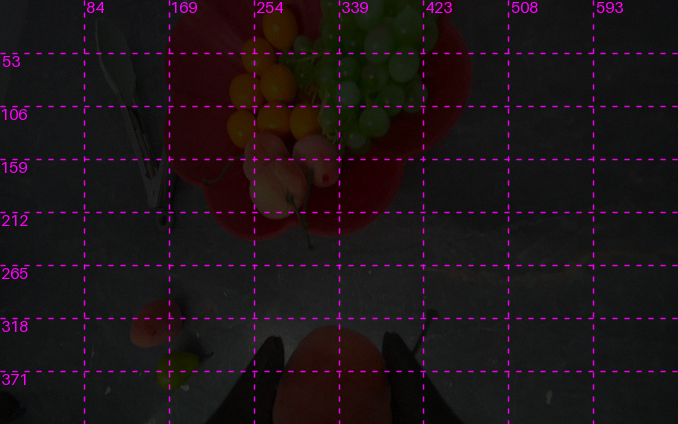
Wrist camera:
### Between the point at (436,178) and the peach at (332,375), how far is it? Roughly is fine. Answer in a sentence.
Going straight from the peach at (332,375) to the point at (436,178) covers 17 cm.

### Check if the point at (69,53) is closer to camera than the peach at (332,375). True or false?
False.

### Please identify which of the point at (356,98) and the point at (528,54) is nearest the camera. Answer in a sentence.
Checking the point at (356,98) against the point at (528,54), the one with less depth is the point at (356,98).

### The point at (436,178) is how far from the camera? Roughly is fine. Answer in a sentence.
In camera coordinates, the point at (436,178) has a depth of 19 cm.

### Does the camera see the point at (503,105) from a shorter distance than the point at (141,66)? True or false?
True.

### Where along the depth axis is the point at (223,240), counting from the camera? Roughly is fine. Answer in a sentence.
The point at (223,240) has a depth from the camera of 25 cm.

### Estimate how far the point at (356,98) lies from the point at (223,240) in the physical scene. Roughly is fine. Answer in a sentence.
Taking depth into account, the point at (223,240) and the point at (356,98) are 19 cm apart.

